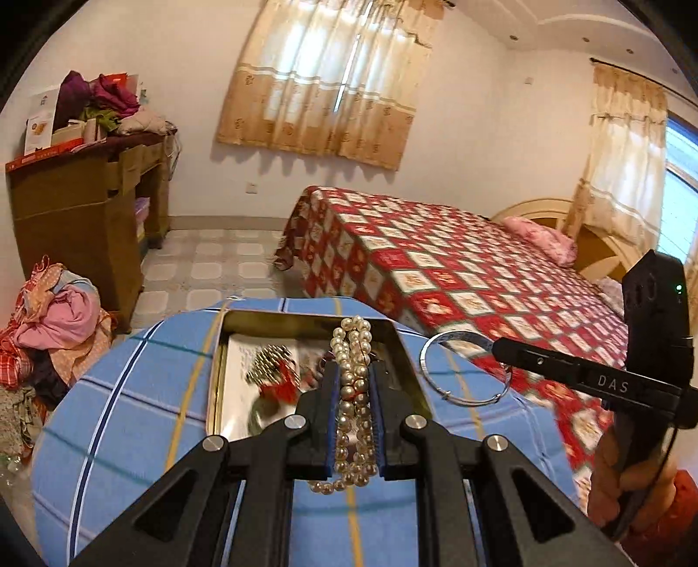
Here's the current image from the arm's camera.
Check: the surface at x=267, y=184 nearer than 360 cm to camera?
yep
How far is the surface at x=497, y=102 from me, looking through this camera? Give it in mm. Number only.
1968
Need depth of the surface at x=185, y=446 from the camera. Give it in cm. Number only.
17.7
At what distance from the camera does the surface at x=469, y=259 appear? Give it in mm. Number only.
840
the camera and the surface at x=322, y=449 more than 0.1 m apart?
nope
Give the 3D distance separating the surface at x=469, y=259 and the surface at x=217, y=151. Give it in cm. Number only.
182.7
